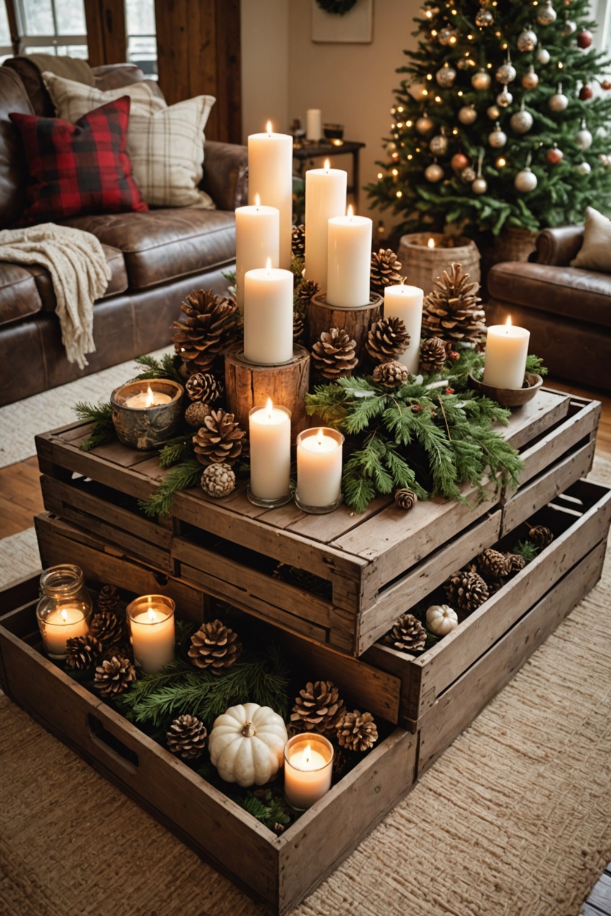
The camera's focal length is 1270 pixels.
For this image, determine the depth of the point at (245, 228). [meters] 2.17
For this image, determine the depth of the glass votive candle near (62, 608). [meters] 2.22
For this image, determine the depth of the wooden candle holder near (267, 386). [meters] 2.09
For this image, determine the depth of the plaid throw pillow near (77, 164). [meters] 3.87
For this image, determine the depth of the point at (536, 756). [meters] 2.20
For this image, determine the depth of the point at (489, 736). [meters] 2.24
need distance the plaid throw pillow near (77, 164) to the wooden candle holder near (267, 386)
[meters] 2.04
